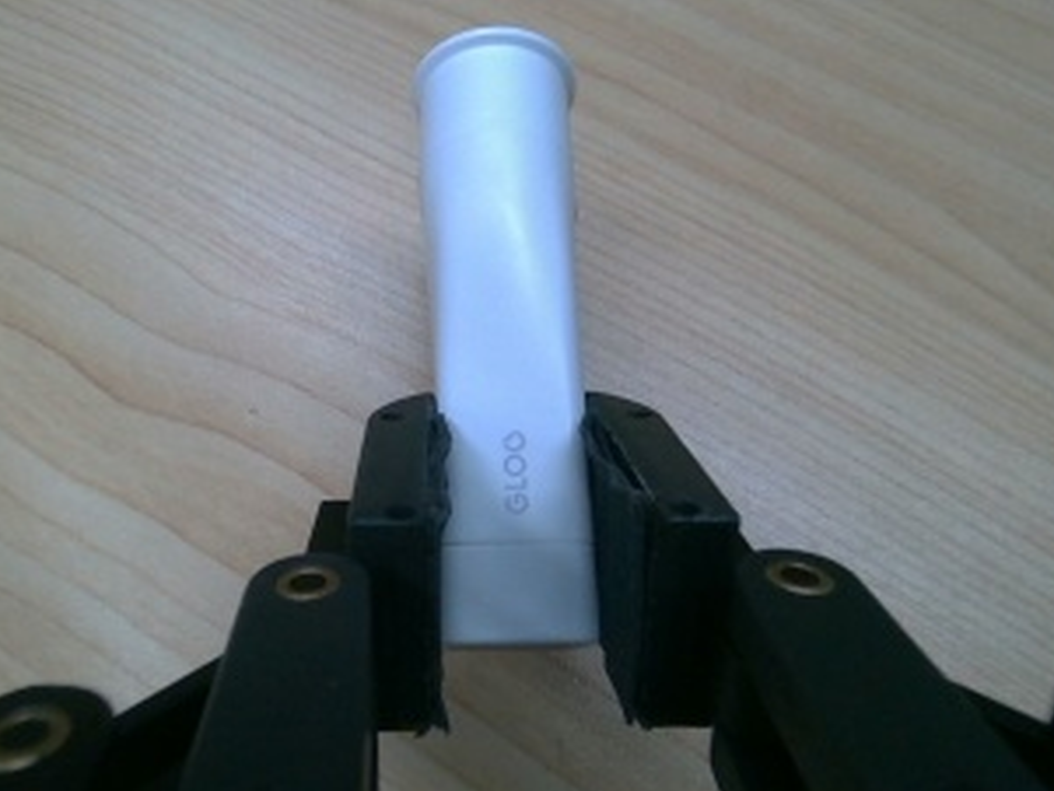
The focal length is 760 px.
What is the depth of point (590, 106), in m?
0.168
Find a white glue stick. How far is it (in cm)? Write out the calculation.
Location: (495, 71)
Edge pixels: (492, 29), (520, 644)
Span in pixels = sqrt((520 - 492)^2 + (644 - 29)^2) = 616 px
Actual span: about 7.1 cm
Distance from the camera = focal length * actual span / span in pixels = 760 * 7.1 / 616 = 8.8 cm
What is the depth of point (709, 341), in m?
0.145
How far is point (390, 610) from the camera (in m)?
0.072
